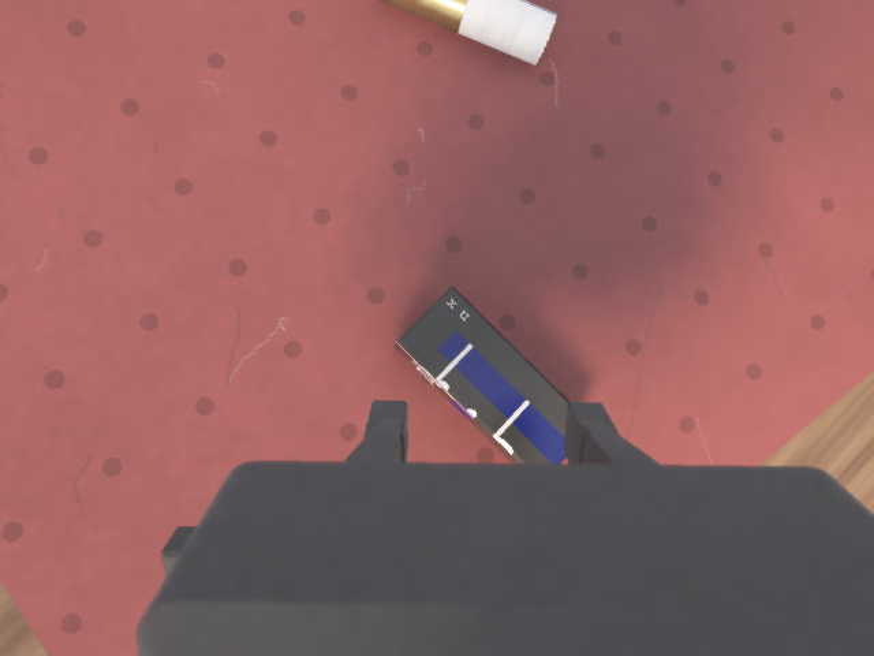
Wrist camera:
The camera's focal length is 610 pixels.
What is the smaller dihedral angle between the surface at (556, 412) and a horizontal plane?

~0 degrees.

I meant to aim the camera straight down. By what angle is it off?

~11 degrees.

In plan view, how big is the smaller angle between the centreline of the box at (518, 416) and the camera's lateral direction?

~44 degrees.

